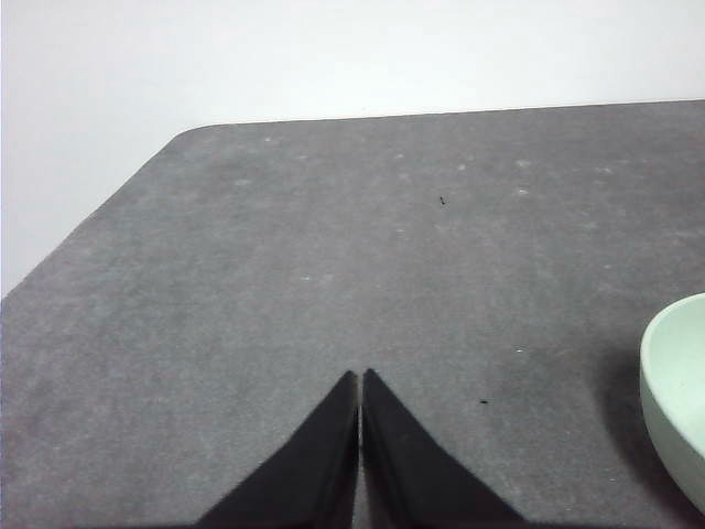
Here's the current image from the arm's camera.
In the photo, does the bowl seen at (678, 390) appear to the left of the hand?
nope

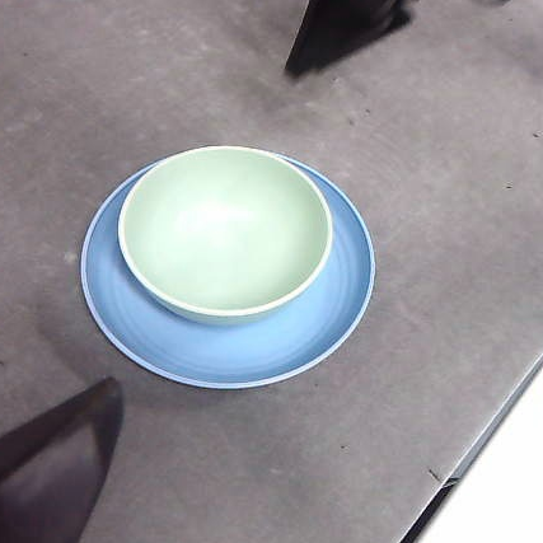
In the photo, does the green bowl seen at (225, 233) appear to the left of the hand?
yep

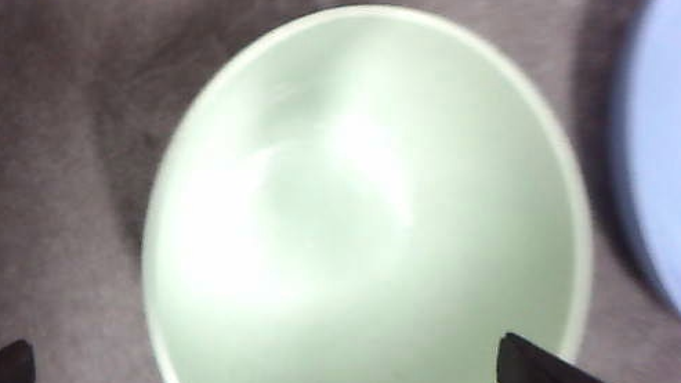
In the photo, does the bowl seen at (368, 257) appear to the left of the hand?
nope

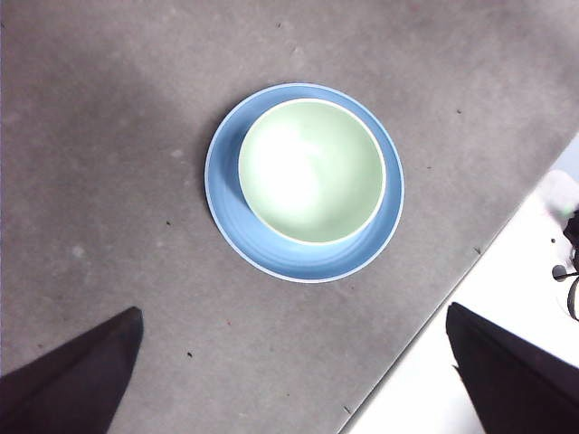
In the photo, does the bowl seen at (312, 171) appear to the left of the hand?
nope

